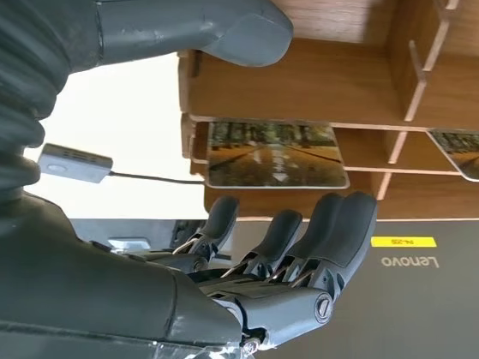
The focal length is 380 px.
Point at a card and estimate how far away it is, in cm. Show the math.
Location: (264, 154)
Endpoints: (206, 154), (339, 155)
Span in the image = √((339 - 206)² + (155 - 154)²) = 133 px
Physical span ≈ 5.5 cm
Depth = focal length · physical span / span in the image = 380 · 5.5 / 133 = 15.7 cm
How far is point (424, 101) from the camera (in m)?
0.191
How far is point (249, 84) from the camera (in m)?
0.179
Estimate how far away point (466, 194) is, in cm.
22.8
